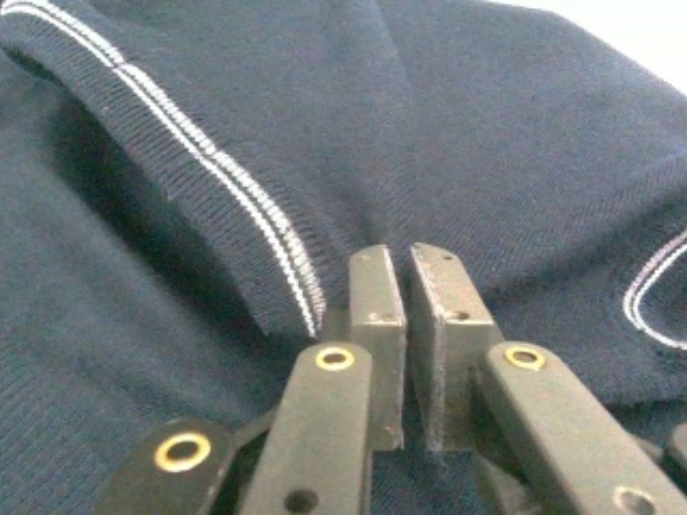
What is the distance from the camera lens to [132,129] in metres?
0.16

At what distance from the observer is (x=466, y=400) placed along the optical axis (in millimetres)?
81

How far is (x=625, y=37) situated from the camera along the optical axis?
28.6cm

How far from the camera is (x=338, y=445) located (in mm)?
57

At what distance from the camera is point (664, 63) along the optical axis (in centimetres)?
27.2

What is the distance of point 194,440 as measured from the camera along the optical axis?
6.2cm

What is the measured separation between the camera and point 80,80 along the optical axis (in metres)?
0.16
